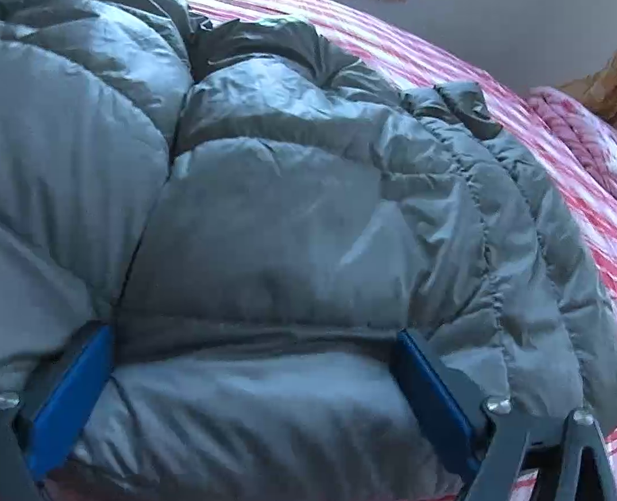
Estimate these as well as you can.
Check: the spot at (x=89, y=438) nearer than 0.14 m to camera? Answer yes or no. Yes.
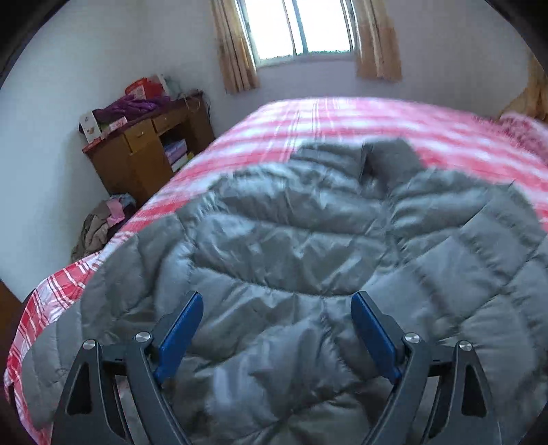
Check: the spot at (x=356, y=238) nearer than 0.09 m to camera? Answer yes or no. No.
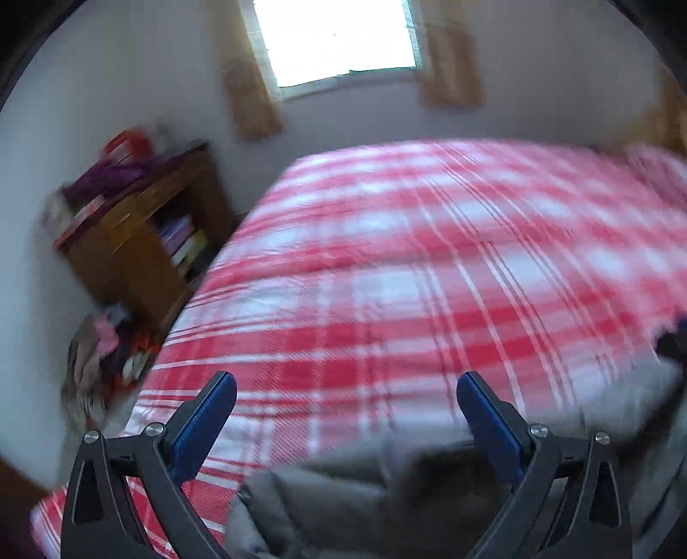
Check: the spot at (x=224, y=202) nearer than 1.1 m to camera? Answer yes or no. No.
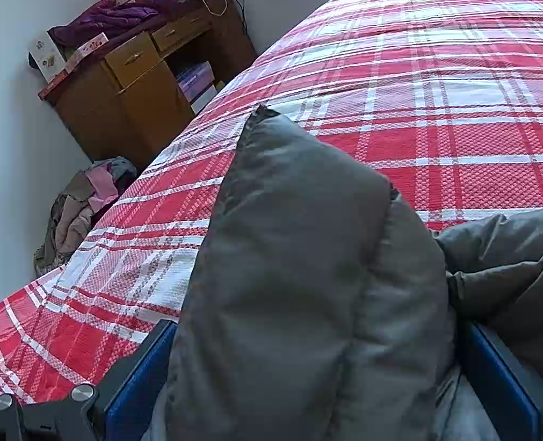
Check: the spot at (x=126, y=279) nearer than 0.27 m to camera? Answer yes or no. Yes.
